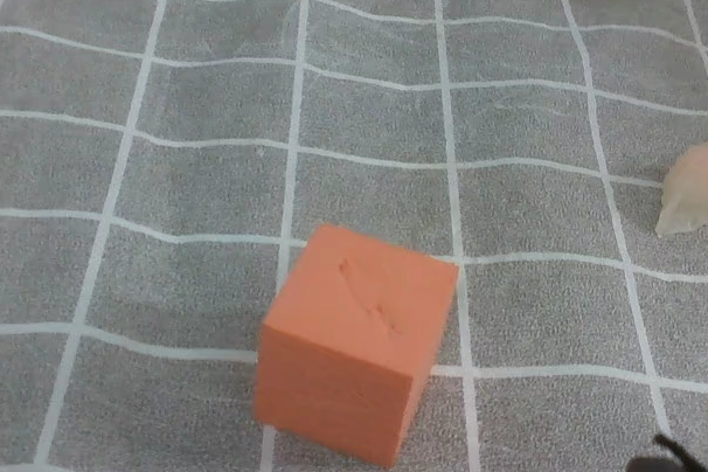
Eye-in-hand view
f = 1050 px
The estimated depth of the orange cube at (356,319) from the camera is 22.3 cm.
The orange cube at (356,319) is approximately 3.6 cm in width.
